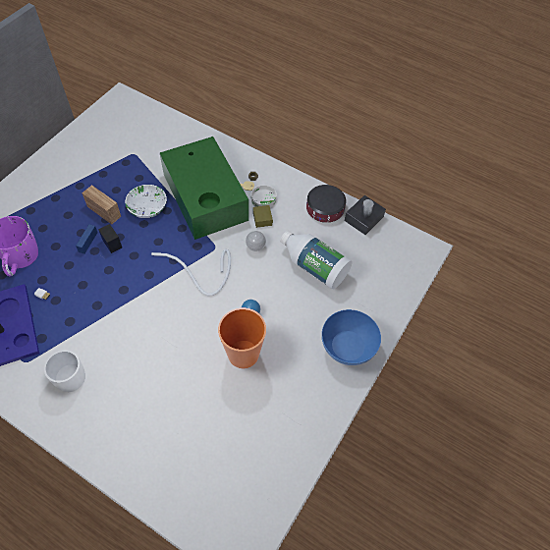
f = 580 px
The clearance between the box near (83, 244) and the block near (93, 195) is 3 centimetres.
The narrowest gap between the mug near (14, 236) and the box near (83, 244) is 8 centimetres.
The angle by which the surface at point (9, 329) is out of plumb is 89°.
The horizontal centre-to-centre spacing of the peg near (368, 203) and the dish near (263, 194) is 23 centimetres.
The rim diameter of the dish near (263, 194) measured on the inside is 5 centimetres.
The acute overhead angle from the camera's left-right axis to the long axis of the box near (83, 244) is 72°.
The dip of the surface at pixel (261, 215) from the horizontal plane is 1°.
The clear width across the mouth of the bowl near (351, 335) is 11 centimetres.
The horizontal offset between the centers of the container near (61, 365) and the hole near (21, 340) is 12 centimetres.
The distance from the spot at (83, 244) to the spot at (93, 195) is 11 centimetres.
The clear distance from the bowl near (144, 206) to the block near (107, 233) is 6 centimetres.
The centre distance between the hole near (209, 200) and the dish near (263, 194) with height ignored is 13 centimetres.
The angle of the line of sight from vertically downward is 32°.
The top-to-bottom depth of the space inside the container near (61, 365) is 5 centimetres.
